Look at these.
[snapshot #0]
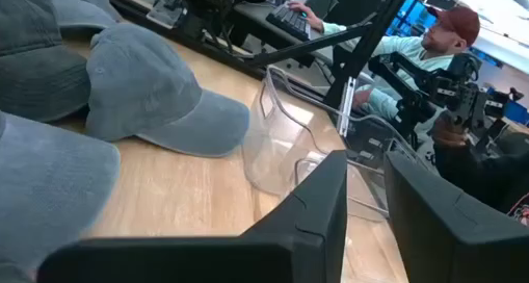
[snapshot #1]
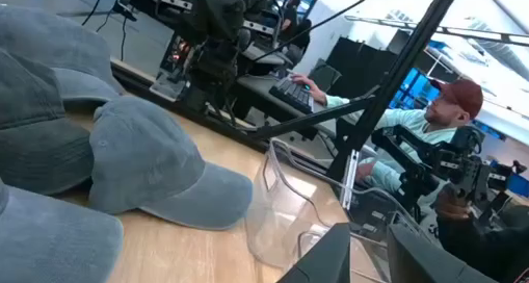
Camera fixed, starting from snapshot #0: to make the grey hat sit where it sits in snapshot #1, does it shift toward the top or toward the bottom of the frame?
toward the bottom
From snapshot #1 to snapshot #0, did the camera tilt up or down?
down
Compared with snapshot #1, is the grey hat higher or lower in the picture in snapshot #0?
higher
